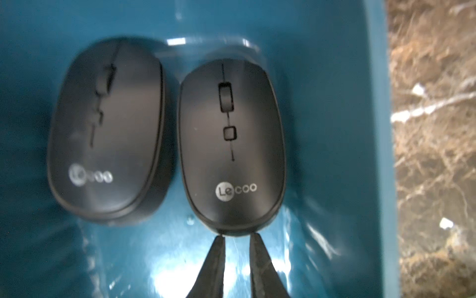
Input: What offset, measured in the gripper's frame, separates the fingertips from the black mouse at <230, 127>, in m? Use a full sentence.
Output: To bring the fingertips to the black mouse at <230, 127>, the gripper must move 0.004 m to the left, 0.058 m up and 0.018 m forward.
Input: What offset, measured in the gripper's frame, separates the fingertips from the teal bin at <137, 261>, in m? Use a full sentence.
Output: To bring the fingertips to the teal bin, the gripper must move 0.065 m to the left, 0.022 m down and 0.003 m forward.
